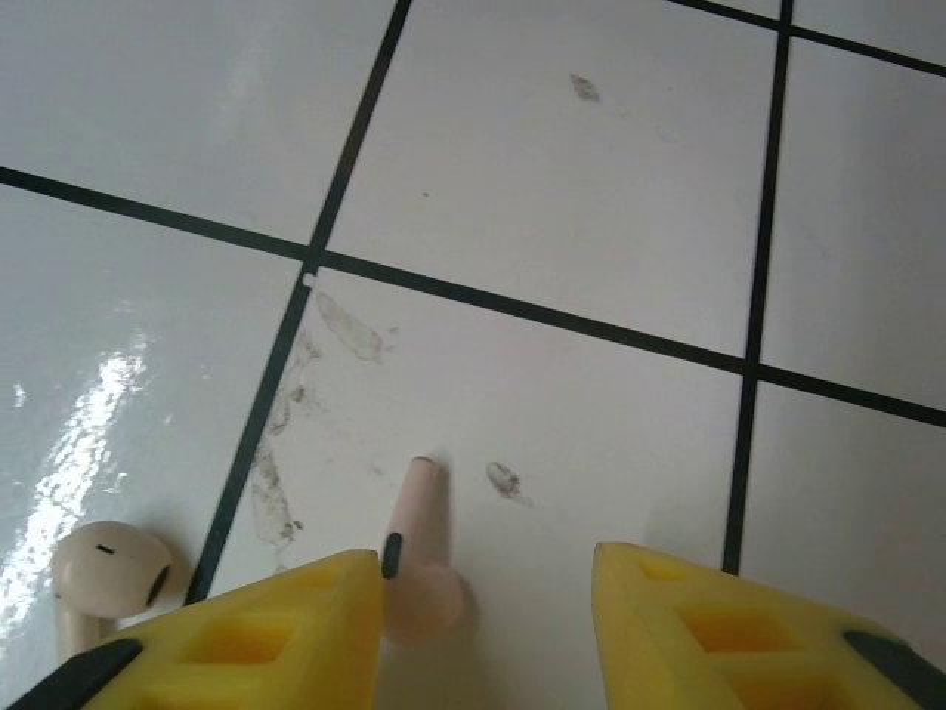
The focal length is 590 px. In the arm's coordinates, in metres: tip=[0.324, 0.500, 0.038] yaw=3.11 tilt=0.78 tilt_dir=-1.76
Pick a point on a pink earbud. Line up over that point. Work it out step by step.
Pink earbud: at (419, 585)
Where the gripper would land: (468, 571)
Gap right in the image ≈ -0.009 m
Gap up in the image ≈ -0.001 m
Image right, in the arm's axes = (cos(yaw), sin(yaw)) = (cos(3.11), sin(3.11)) = (-1.000, 0.032)
Image up, in the arm's axes = (-sin(yaw), cos(yaw)) = (-0.032, -1.000)
Move = gap right × image right + gap up × image up = -0.009 × (-1.000, 0.032) + (-0.001) × (-0.032, -1.000) = (0.009, 0.001) m
New position = tip + move = (0.324, 0.500) + (0.009, 0.001) = (0.333, 0.501) m
Distance to move = √(0.009² + 0.001²) = 0.009 m
Lined up to begin with (within 0.02 m)? 0.009 < 0.02, so yes
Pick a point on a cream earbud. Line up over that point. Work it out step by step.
Cream earbud: at (99, 571)
Where the gripper would land: (468, 571)
Gap right in the image ≈ -0.063 m
Gap up in the image ≈ 0.002 m
Image right, in the arm's axes = (cos(yaw), sin(yaw)) = (cos(3.11), sin(3.11)) = (-1.000, 0.032)
Image up, in the arm's axes = (-sin(yaw), cos(yaw)) = (-0.032, -1.000)
Move = gap right × image right + gap up × image up = -0.063 × (-1.000, 0.032) + 0.002 × (-0.032, -1.000) = (0.063, -0.004) m
New position = tip + move = (0.324, 0.500) + (0.063, -0.004) = (0.387, 0.496) m
Distance to move = √(0.063² + (-0.004)²) = 0.063 m
Lined up to begin with (within 0.02 m)? 0.063 ≥ 0.02, so no
